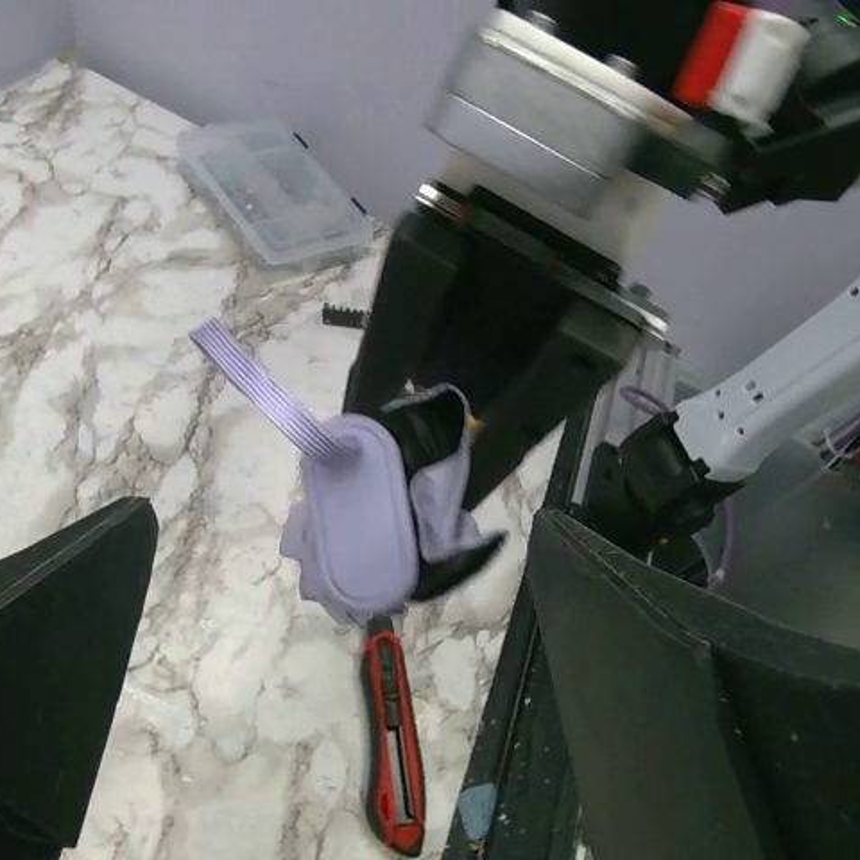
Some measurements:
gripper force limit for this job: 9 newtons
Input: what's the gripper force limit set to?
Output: it's set to 9 newtons.
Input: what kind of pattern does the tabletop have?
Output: marble-like veins
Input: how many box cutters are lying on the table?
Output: just one
Input: Is the spot at [369, 511] inside 0.7 inches of the manipulator's finger tips? Format: JSON
Output: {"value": false}
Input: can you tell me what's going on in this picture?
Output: a robot gripper is holding a light purple object with a ribbed strap over a marbled table, with a red and black utility knife and a clear plastic case nearby.
